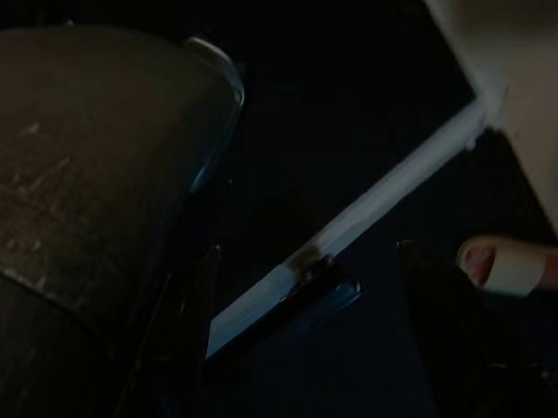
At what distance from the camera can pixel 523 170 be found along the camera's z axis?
671 millimetres

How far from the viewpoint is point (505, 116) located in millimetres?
652

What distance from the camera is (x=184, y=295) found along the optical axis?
8.1cm

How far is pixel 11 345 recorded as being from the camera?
118 mm

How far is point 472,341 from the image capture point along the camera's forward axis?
70 mm

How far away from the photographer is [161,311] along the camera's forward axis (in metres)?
0.075

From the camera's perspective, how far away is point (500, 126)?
65.5cm

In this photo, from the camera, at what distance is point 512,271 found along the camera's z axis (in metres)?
0.632

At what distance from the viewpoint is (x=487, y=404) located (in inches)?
2.62
